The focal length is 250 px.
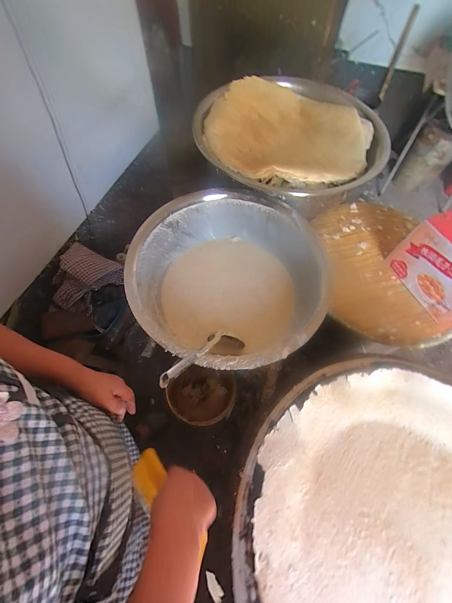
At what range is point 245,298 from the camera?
80.6 cm

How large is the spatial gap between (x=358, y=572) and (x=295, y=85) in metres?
1.42

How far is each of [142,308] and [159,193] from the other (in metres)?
0.92

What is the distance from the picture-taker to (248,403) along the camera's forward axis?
1.18 meters

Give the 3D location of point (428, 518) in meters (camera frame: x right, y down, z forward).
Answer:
(0.336, 0.358, 0.407)

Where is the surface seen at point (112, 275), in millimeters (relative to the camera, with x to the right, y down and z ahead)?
(-428, -96, 927)

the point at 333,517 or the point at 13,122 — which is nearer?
the point at 333,517

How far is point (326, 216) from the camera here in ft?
3.20

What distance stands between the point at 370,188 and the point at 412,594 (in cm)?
208.7

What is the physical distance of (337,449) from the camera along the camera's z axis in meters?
0.46

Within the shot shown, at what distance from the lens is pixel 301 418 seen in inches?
18.45

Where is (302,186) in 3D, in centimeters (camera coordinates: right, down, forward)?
(24.4, -36.3, 77.9)

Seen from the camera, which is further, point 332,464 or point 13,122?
point 13,122

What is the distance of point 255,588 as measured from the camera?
0.38m

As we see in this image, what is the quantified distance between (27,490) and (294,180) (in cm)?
84.2

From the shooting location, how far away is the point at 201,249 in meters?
0.88

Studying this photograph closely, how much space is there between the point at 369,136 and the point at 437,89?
0.82m

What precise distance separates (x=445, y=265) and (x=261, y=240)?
54.8 cm

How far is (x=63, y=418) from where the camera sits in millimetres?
274

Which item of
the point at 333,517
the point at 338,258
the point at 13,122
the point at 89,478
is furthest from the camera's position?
the point at 338,258

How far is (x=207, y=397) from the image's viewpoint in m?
1.00

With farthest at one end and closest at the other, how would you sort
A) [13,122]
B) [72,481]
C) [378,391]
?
1. [13,122]
2. [378,391]
3. [72,481]
